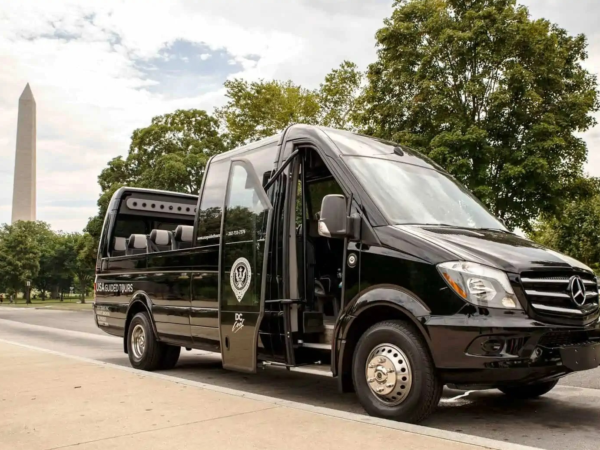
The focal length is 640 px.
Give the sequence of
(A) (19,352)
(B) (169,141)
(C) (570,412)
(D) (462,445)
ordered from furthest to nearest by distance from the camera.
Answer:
(B) (169,141)
(A) (19,352)
(C) (570,412)
(D) (462,445)

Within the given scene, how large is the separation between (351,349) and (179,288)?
3386mm

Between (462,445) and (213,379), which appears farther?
(213,379)

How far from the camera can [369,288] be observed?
5.45 metres

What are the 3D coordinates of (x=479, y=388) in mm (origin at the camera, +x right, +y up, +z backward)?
(1424, -1305, -5063)

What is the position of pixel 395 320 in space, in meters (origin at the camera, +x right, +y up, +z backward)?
(0.79, -0.79, -5.30)

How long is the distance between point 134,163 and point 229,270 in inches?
1406

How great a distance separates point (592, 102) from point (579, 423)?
16.6 m

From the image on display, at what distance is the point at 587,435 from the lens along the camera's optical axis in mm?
4986

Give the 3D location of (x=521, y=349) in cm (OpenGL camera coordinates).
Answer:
(164, -92, -472)

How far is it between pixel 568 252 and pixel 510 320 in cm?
4354

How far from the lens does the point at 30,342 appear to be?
595 inches

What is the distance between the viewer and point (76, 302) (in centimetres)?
6409

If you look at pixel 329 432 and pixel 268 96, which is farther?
pixel 268 96

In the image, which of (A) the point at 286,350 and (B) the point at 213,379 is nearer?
(A) the point at 286,350

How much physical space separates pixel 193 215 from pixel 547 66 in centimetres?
1369

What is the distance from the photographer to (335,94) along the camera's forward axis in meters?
31.7

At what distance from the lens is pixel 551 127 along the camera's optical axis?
18.6 metres

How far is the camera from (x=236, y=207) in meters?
7.34

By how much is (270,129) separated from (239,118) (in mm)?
1894

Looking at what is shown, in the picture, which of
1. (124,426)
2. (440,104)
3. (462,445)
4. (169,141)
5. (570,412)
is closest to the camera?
(462,445)

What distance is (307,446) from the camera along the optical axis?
4076mm

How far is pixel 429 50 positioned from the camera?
67.7 ft
